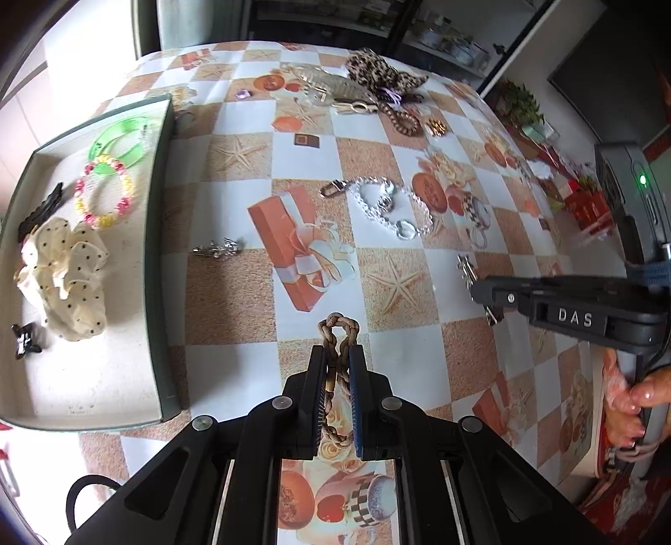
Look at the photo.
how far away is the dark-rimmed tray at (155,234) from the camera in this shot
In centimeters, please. roughly 14.4 cm
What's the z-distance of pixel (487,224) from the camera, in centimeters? roughly 25.2 cm
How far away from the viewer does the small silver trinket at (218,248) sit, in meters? roughly 0.166 m
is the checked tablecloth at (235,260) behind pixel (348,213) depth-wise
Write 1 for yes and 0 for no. 0
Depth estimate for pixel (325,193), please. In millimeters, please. roughly 205 mm
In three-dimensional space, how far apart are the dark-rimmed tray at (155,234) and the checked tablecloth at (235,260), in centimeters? roughly 6.3 cm
